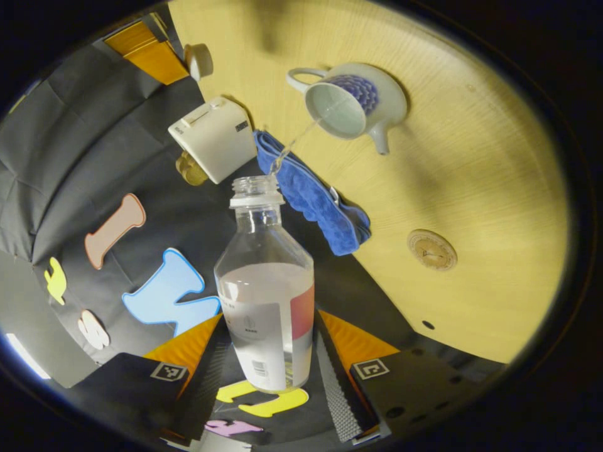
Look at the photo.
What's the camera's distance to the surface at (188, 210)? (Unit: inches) It's 19 inches away.
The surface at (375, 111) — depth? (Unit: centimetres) 9 centimetres or so.
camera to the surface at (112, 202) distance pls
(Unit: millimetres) It's roughly 458 millimetres from the lens.
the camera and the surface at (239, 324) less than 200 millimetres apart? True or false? True
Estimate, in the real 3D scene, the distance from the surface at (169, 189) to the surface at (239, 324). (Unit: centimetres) Straight line: 57 centimetres.
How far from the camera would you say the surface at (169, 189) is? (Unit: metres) Estimated at 0.49 metres.
